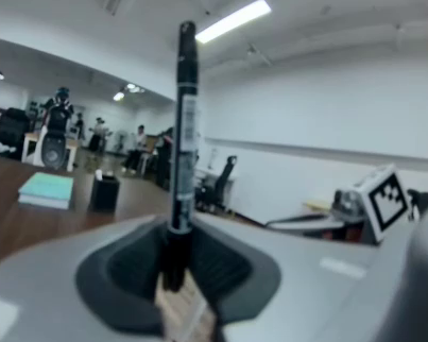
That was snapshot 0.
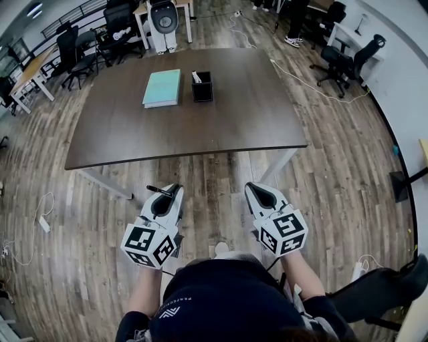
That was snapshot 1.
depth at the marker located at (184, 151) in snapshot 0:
0.09 meters
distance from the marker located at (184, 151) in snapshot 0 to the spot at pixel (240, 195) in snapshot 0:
3.36 meters
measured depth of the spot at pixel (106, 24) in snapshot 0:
1.71 meters
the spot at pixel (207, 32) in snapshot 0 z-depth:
1.83 meters
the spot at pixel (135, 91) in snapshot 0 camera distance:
4.44 meters
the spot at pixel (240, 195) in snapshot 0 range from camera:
3.37 meters
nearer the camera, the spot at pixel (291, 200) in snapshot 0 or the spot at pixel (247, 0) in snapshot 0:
the spot at pixel (247, 0) in snapshot 0
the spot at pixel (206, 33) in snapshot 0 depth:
1.85 meters
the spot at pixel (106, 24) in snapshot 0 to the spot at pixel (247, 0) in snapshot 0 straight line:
2.58 meters
